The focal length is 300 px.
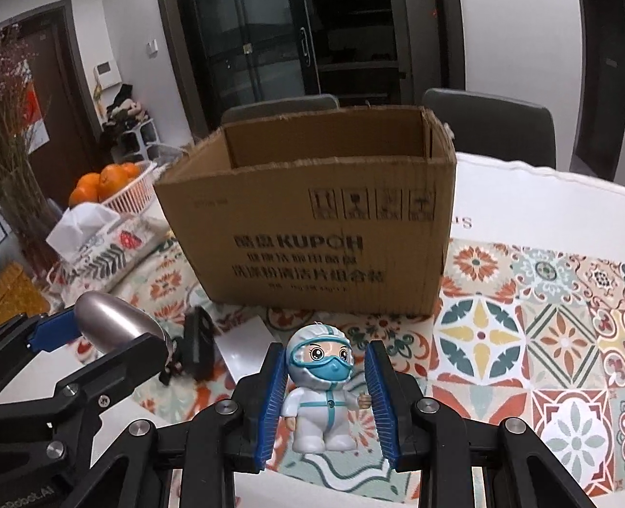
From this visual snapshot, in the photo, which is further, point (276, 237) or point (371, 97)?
point (371, 97)

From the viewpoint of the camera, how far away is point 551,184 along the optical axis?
407 millimetres

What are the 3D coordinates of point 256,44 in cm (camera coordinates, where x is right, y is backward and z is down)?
(-31.8, -131.0, -115.3)

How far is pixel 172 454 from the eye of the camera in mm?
61

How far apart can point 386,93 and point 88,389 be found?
3.40 m

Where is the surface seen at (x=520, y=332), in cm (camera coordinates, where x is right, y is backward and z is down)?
(18.9, -21.5, 6.8)

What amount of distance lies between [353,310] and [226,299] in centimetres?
13.3

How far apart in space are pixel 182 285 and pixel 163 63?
70.26 inches

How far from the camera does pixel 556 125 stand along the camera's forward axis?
3.103 feet

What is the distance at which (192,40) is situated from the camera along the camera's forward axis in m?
1.35

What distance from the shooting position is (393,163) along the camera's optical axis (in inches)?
6.55

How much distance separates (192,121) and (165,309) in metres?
1.69

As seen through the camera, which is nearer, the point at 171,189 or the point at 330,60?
the point at 171,189

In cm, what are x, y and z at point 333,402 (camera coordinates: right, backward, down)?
(0.7, -9.4, 5.1)

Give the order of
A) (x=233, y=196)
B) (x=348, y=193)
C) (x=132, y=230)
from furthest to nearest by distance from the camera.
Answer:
(x=132, y=230) → (x=233, y=196) → (x=348, y=193)

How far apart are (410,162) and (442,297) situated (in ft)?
0.52

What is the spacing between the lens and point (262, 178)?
192 mm

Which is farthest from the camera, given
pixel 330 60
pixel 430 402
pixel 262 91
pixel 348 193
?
pixel 330 60

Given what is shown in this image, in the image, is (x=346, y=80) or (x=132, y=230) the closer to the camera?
(x=132, y=230)

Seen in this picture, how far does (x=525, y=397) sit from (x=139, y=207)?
69.5 cm

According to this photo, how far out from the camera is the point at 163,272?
0.38m

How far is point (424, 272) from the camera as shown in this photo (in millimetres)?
217

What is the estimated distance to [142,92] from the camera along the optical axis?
1.56 meters
